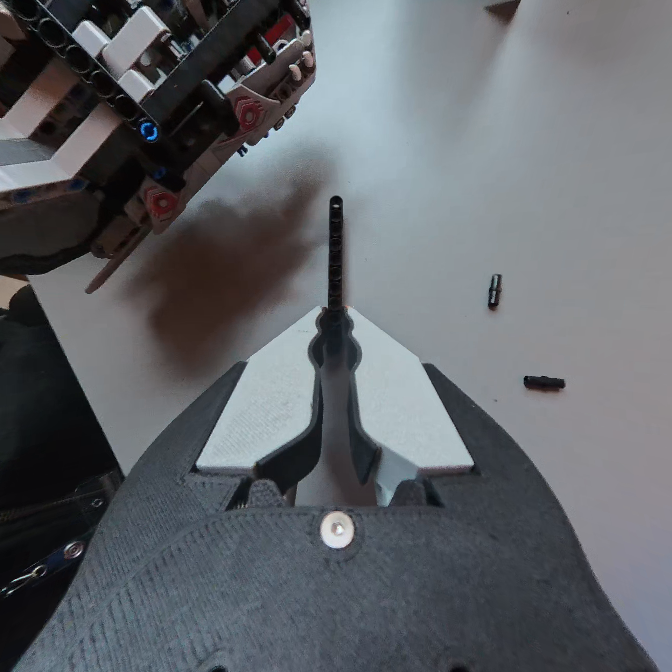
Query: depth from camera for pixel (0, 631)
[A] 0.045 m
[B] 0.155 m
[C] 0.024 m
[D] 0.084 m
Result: B
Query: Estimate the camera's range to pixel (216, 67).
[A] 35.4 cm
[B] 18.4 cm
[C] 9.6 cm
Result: C
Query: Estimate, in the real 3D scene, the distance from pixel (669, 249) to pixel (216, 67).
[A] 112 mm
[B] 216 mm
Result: B
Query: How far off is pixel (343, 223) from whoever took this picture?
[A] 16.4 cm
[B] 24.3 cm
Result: A
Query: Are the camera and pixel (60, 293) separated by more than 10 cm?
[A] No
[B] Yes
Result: B
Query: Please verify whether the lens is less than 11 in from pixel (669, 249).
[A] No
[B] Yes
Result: B
